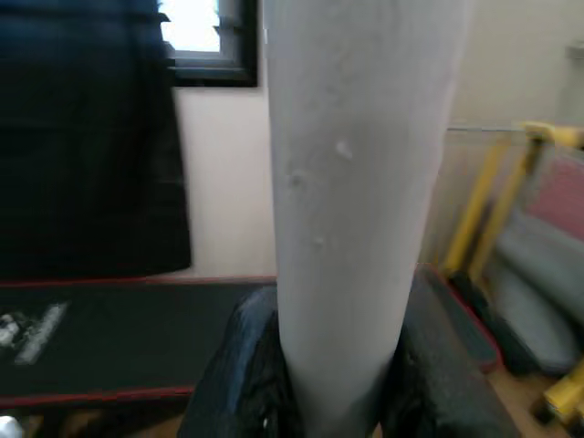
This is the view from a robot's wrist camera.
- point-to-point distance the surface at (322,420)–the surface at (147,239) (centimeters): 90.7
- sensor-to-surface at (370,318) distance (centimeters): 6.0
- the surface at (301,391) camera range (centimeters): 6.9
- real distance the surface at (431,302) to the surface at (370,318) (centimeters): 2.0
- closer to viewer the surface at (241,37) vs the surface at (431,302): surface at (431,302)
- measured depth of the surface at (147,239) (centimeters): 90.3
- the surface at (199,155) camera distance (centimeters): 89.6
